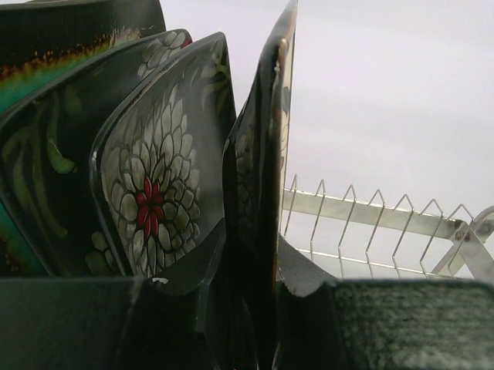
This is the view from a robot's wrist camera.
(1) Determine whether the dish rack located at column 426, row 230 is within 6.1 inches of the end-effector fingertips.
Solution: no
